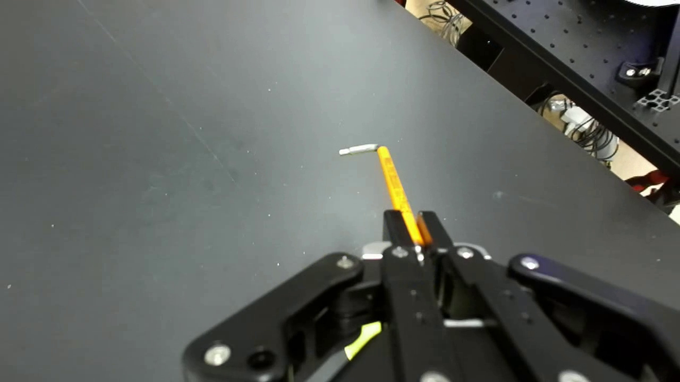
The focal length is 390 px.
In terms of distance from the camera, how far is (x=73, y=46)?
49.4 cm

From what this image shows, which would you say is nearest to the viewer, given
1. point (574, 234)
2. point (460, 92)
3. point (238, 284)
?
point (238, 284)

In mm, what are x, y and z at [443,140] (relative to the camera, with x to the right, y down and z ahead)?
(124, -65, 478)

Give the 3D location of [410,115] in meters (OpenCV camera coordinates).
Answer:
(0.085, -0.096, 0.485)

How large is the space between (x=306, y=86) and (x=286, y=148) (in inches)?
3.42

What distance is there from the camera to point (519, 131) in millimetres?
485

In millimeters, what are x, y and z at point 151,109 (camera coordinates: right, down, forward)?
(-232, -102, 475)

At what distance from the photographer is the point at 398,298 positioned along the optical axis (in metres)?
0.10

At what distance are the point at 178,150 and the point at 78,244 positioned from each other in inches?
5.78

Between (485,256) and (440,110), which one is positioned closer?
(485,256)

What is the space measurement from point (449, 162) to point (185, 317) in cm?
34.5

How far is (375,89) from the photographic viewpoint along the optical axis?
493mm

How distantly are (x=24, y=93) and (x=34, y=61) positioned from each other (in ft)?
0.15

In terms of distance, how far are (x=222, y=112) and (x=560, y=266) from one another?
43.4cm

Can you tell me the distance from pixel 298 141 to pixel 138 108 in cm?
19.8

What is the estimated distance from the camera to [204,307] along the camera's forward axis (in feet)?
1.36

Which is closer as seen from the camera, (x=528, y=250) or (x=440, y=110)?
(x=528, y=250)

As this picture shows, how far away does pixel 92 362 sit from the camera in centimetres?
39.7

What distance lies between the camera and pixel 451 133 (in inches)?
18.92

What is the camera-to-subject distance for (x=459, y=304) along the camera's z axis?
11.9 centimetres

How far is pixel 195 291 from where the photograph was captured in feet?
1.38

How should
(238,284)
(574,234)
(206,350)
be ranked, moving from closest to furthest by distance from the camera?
(206,350) → (238,284) → (574,234)

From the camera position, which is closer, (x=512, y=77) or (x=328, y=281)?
(x=328, y=281)
